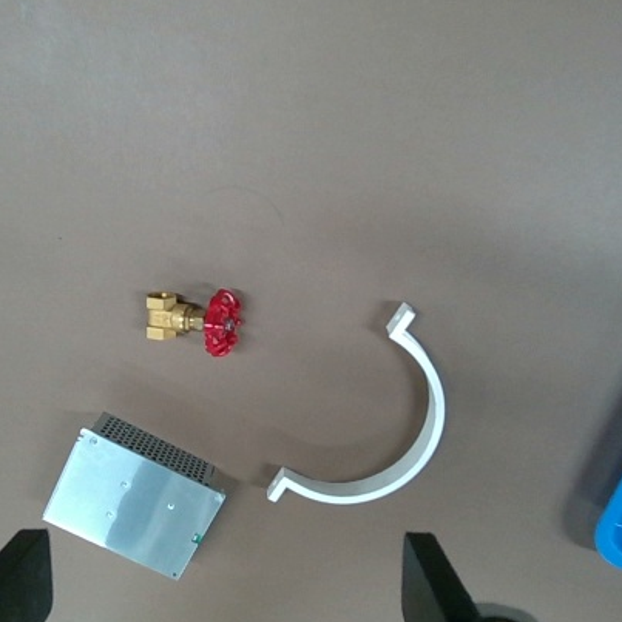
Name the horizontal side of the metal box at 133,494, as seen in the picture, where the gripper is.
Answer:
right
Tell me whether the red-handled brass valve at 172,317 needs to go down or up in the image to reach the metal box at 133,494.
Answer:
down
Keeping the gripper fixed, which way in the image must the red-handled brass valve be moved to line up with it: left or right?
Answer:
right
